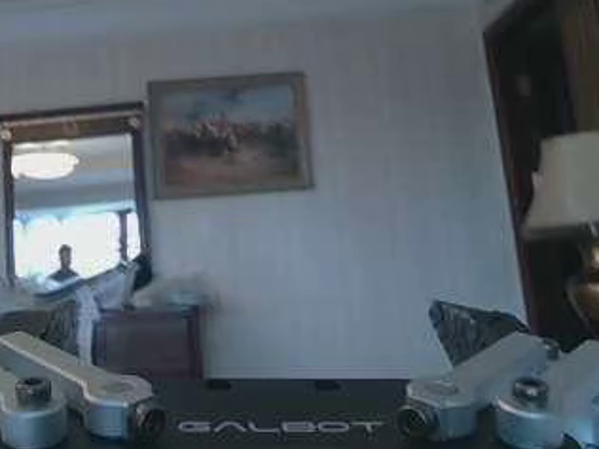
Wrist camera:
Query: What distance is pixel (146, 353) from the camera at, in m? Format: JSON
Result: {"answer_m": 3.20}
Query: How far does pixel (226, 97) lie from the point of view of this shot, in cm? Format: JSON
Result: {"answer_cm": 381}
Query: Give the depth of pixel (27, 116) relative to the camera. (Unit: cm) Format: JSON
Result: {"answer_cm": 366}
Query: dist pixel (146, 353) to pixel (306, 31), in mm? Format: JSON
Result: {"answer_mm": 1853}
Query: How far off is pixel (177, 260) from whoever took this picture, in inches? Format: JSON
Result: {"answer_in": 147}
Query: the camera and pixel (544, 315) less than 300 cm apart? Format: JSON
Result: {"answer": false}
